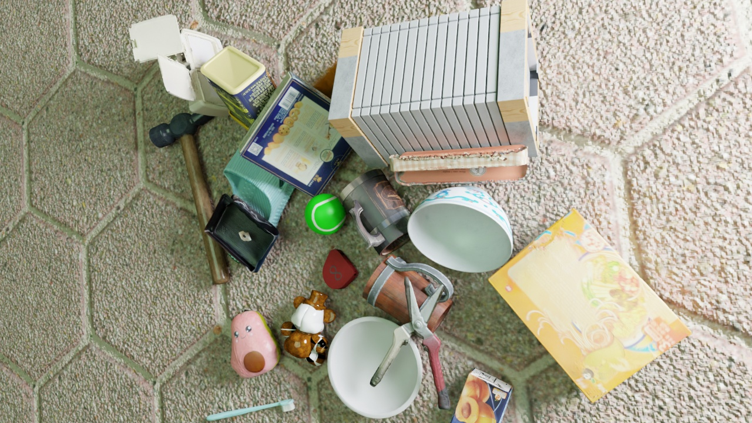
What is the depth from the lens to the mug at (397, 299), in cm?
77.3
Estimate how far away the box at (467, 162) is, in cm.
71.8
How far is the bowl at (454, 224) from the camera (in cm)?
74.9
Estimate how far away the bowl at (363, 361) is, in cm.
81.6
